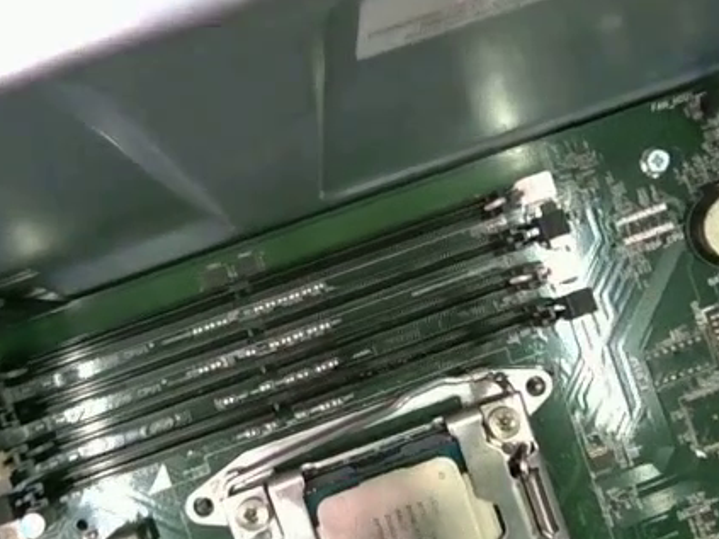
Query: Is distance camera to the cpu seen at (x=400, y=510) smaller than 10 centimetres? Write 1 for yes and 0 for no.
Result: 0
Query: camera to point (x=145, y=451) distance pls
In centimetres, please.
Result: Close to 17.3 centimetres.
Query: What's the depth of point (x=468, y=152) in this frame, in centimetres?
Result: It's 17.5 centimetres away.
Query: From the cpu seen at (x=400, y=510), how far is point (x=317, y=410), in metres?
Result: Somewhere around 0.033 metres.
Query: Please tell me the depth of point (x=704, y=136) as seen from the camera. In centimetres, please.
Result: I'd estimate 18.8 centimetres.
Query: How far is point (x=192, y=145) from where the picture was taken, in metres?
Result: It's roughly 0.094 metres from the lens.
